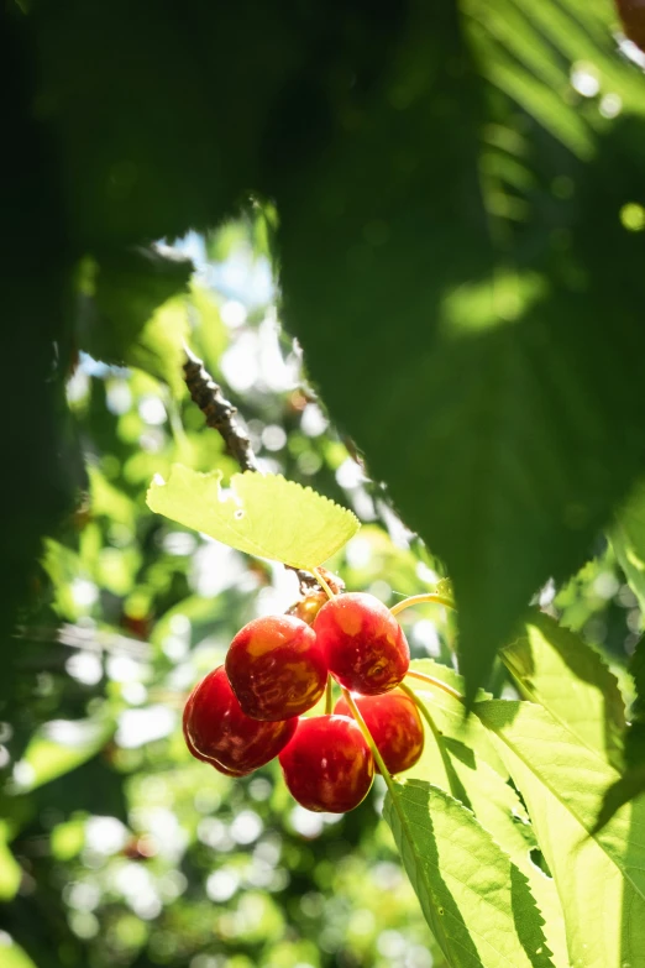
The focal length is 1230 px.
<question>Depth estimate for the cluster of cherry at (295, 686), please. Give it in centimetres.</question>
<answer>25.0 cm.</answer>
<question>Please tell me the depth of the red cherry at (230, 730) as seen from the camera. Give it in centimetres.</question>
<answer>26.3 cm.</answer>
<question>Depth to the green leaf at (256, 513), please. Give it in centimetres.</question>
<answer>24.4 cm.</answer>
